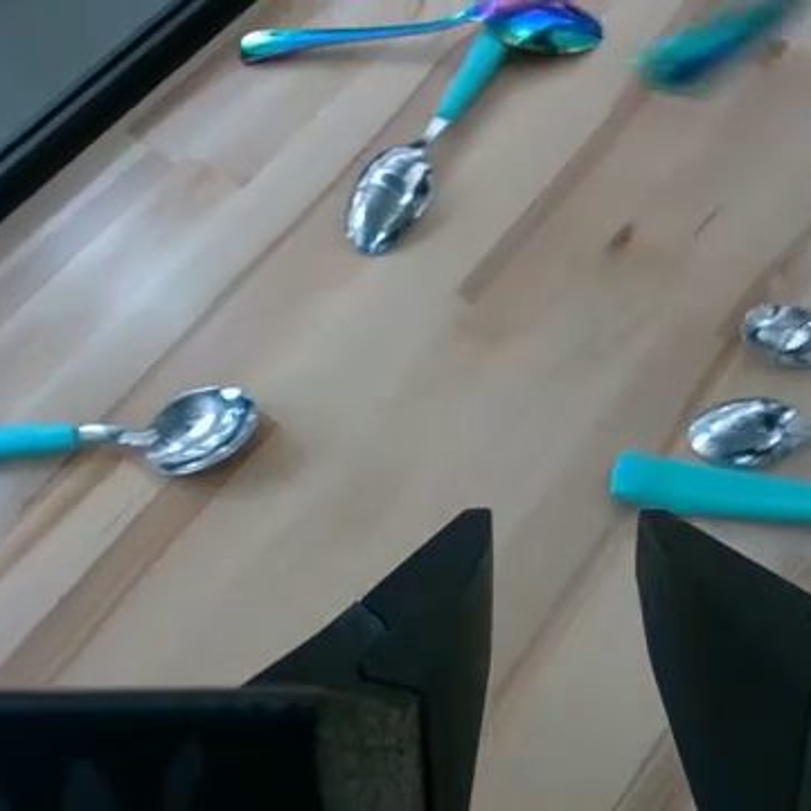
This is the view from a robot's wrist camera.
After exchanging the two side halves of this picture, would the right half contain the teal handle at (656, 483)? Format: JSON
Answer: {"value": "no"}
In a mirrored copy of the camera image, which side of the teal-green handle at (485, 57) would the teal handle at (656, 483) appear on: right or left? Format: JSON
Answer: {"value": "left"}
